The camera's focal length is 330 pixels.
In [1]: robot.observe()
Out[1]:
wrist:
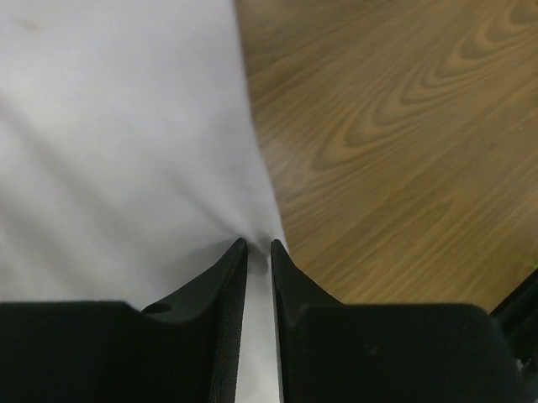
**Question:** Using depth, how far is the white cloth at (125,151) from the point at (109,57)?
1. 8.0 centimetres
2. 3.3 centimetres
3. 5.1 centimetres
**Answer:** 2. 3.3 centimetres

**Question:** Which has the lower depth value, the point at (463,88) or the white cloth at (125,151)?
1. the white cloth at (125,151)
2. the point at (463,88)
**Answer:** 1. the white cloth at (125,151)

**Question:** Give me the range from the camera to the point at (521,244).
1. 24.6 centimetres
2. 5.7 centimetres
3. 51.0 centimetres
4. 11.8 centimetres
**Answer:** 1. 24.6 centimetres

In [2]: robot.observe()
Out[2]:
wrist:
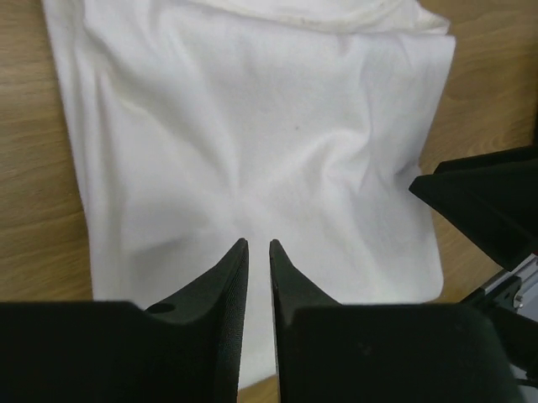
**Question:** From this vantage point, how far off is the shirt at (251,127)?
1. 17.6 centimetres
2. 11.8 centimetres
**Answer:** 1. 17.6 centimetres

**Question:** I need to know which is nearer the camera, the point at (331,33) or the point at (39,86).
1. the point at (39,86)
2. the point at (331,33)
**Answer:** 1. the point at (39,86)

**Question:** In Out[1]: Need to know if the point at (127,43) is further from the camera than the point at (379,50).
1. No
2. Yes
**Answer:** 1. No

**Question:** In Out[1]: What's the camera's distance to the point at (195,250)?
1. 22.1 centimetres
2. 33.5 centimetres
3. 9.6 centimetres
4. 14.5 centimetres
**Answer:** 4. 14.5 centimetres

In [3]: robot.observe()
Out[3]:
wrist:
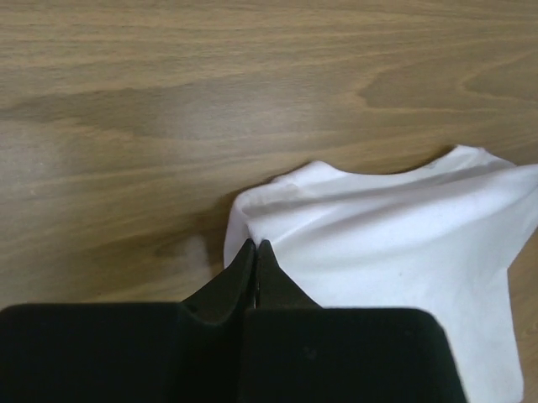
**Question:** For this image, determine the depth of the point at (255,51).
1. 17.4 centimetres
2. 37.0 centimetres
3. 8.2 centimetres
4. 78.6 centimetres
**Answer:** 1. 17.4 centimetres

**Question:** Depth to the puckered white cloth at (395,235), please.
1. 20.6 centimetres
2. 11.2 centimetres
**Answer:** 1. 20.6 centimetres

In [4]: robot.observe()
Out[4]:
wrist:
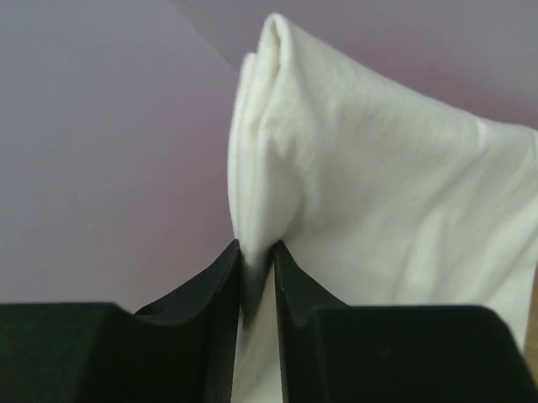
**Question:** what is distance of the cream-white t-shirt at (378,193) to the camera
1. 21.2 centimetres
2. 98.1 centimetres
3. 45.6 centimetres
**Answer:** 1. 21.2 centimetres

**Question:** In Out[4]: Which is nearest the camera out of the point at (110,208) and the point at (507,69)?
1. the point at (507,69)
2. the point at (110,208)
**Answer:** 1. the point at (507,69)

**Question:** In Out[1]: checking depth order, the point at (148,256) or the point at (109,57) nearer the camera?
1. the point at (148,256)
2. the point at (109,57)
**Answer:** 2. the point at (109,57)

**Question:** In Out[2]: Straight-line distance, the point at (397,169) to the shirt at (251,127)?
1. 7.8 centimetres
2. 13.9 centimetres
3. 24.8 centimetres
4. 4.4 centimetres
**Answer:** 2. 13.9 centimetres

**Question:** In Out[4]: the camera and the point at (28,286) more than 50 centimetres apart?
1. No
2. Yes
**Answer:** 1. No

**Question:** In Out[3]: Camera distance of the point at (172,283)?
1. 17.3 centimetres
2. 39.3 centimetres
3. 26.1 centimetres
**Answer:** 1. 17.3 centimetres

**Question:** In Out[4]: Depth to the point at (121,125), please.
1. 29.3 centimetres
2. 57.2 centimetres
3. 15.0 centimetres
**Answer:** 1. 29.3 centimetres

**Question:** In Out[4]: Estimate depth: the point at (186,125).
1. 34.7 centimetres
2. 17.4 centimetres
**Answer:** 1. 34.7 centimetres

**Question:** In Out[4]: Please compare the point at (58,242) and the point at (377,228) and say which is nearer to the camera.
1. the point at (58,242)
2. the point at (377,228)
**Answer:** 2. the point at (377,228)

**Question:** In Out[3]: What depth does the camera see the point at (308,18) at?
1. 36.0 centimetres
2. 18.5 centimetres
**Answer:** 2. 18.5 centimetres

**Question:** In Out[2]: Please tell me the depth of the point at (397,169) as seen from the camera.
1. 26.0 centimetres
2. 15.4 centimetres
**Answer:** 1. 26.0 centimetres

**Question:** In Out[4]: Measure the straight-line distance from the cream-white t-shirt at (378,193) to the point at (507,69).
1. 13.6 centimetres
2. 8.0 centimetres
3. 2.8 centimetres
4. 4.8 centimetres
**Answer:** 1. 13.6 centimetres

